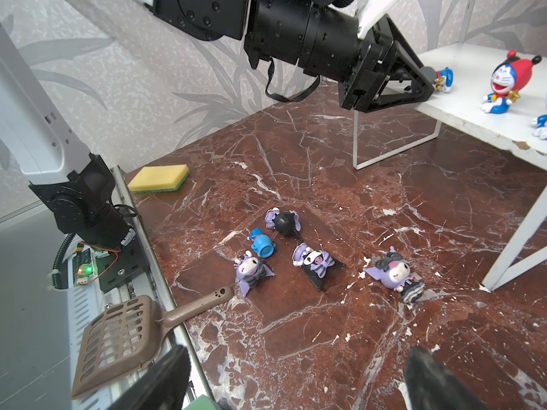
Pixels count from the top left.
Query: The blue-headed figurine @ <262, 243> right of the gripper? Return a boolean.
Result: false
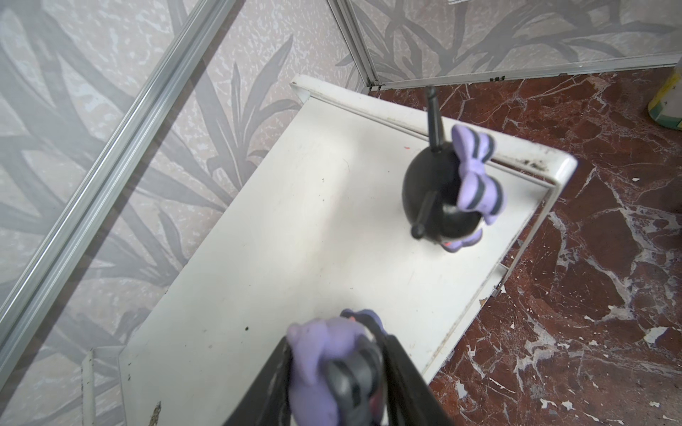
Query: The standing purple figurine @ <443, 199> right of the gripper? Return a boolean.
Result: true
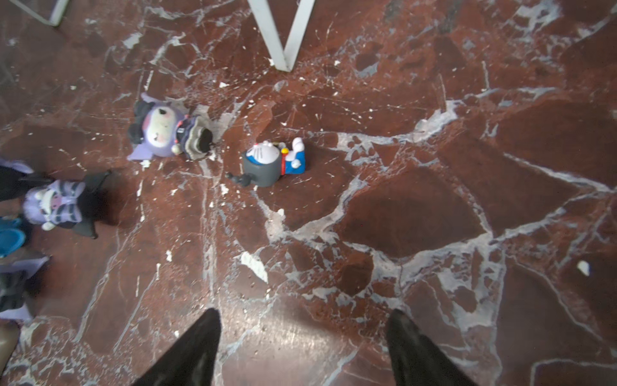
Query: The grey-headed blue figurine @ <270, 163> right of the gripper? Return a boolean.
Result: false
